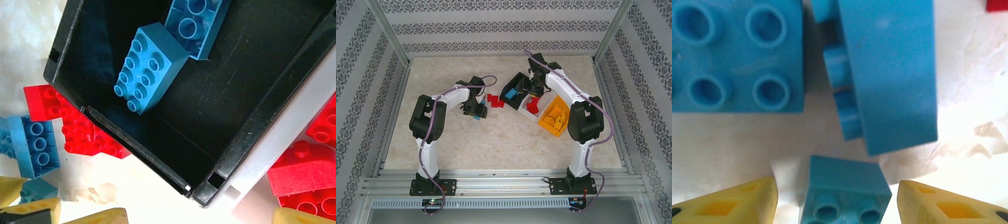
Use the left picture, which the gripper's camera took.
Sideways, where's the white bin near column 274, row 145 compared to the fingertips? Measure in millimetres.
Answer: Close to 33 mm right.
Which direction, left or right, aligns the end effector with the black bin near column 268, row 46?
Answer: Right, judging by the image.
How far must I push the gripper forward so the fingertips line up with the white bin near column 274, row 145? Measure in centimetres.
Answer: 2.7 cm.
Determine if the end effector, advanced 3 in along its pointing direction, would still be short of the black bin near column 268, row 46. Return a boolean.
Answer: True
